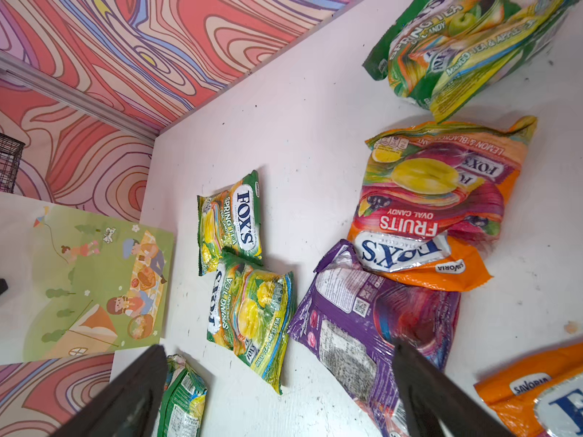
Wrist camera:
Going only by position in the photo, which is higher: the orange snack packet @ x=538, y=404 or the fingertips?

In the photo, the fingertips appear higher than the orange snack packet @ x=538, y=404.

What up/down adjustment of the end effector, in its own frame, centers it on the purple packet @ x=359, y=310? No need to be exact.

The up/down move of the end effector in its own frame that lines it up with the purple packet @ x=359, y=310 is 3 inches down.

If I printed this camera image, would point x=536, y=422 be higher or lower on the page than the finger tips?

Point x=536, y=422 is lower in the camera image.

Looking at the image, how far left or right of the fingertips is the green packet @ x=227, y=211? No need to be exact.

3 inches to the left.

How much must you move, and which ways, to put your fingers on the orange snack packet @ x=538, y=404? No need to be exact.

7 inches to the right; 3 inches down; 1 inch forward.

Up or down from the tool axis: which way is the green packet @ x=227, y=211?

In the tool frame, the vertical direction toward the green packet @ x=227, y=211 is down.

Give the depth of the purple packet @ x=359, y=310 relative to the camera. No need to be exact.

8 inches.

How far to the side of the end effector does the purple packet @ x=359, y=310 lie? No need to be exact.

3 inches to the right.

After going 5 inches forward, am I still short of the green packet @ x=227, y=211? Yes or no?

Yes.

